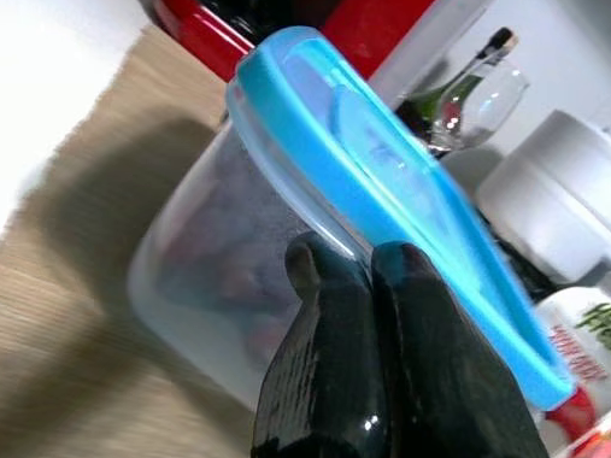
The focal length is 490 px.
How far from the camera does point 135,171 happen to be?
222 millimetres

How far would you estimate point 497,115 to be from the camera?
1.982 feet

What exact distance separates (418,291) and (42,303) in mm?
112

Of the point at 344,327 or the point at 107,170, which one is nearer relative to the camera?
the point at 344,327

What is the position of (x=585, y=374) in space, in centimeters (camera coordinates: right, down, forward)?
(14.7, 7.7, 25.2)

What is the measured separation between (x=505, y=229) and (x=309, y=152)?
55.1cm

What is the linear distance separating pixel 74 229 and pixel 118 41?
221mm

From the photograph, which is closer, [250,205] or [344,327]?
[344,327]

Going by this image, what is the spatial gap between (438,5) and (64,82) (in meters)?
0.320

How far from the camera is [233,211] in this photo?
133 mm

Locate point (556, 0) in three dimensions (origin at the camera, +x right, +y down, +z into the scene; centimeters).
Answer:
(35.0, -32.0, 66.0)

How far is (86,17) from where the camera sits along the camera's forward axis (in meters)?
0.334

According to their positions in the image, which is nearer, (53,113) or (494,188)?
(53,113)

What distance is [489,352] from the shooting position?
0.221 feet

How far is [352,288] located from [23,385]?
98 mm

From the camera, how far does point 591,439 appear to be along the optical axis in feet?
0.793

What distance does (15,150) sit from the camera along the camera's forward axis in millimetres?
181

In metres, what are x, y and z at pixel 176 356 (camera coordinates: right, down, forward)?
(-0.041, 0.041, 0.160)

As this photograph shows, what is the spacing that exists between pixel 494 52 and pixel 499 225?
21.4cm

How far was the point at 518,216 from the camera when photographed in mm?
586

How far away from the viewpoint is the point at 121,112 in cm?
25.6

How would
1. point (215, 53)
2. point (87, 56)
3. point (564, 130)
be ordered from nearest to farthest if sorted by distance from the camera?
1. point (87, 56)
2. point (215, 53)
3. point (564, 130)

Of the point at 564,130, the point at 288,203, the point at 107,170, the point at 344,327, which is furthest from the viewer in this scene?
the point at 564,130
